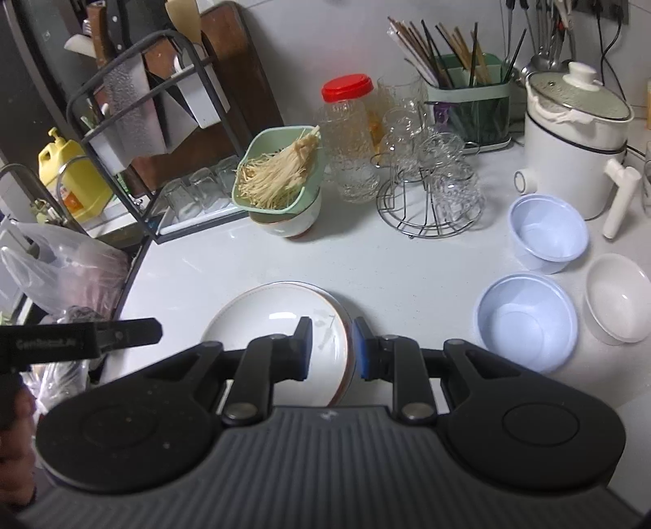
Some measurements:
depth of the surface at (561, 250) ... 12.9 inches.
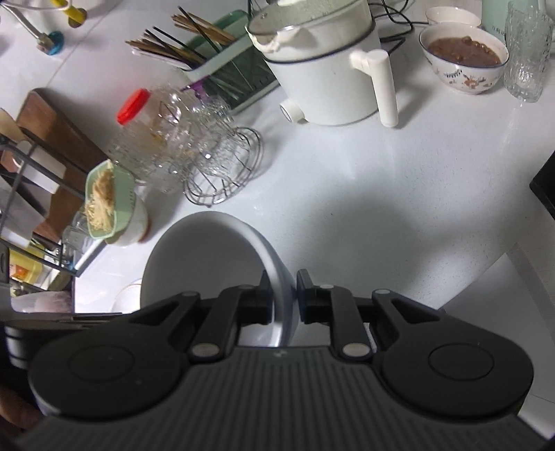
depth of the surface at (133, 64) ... 16.4 inches.
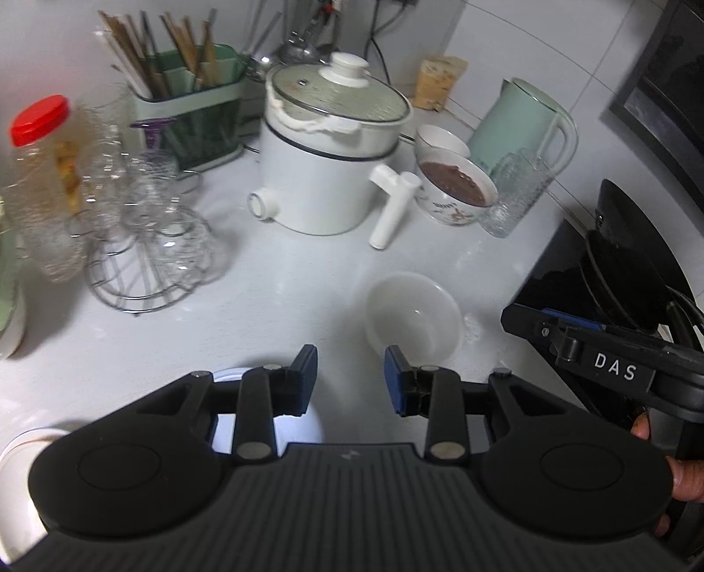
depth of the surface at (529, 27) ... 22.6 inches.
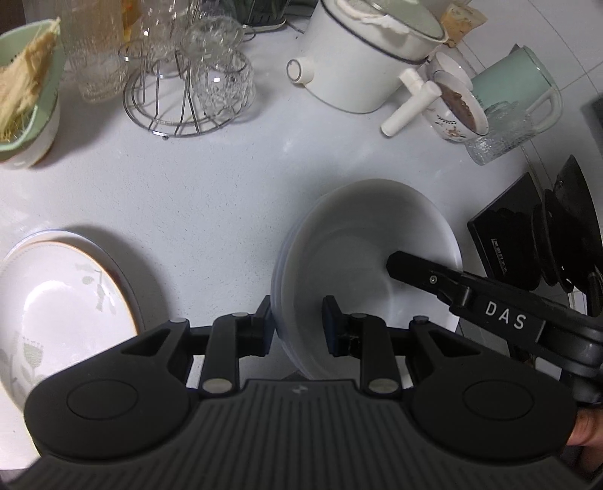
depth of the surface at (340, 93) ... 14.2 inches.
